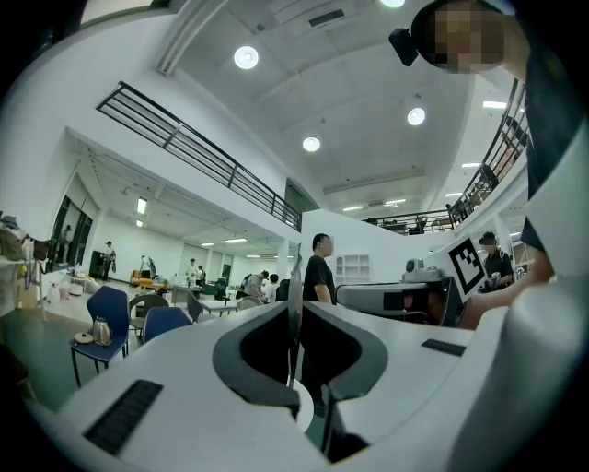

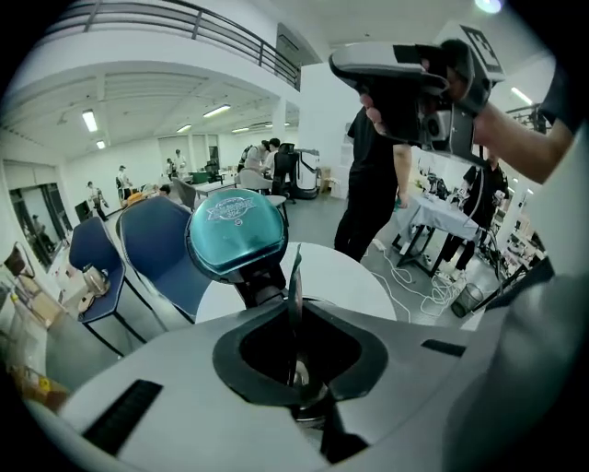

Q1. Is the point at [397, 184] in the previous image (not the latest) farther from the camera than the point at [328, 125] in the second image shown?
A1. yes

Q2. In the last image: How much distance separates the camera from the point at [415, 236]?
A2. roughly 1.17 metres

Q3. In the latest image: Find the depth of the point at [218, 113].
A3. roughly 3.46 metres

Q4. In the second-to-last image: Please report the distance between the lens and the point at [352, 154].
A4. roughly 5.10 metres

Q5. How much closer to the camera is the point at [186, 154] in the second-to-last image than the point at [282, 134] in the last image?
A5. 1.02 metres

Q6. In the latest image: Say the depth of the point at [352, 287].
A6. roughly 0.39 metres

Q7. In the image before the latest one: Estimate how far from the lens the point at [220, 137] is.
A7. roughly 2.73 metres

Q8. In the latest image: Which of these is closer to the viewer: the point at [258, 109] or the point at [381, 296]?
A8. the point at [381, 296]

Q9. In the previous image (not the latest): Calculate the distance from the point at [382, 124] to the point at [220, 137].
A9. roughly 5.17 metres

